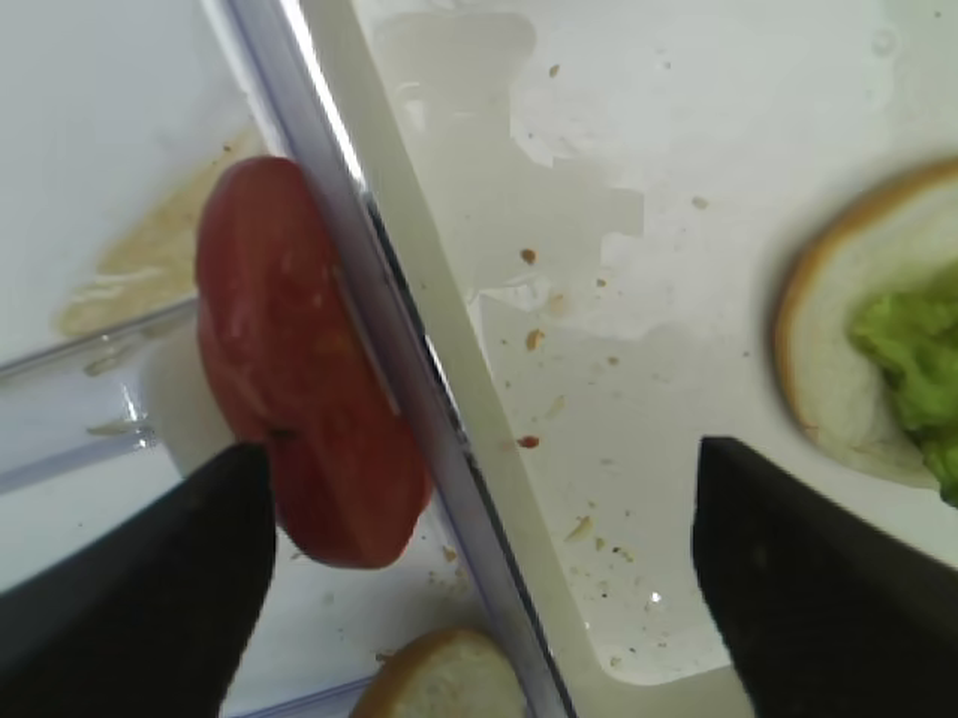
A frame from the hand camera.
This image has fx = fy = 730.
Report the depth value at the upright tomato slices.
Approximately 14.0 cm
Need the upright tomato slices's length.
Approximately 8.7 cm
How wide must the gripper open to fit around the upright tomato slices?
Approximately 3.2 cm
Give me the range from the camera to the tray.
Approximately 19.5 cm
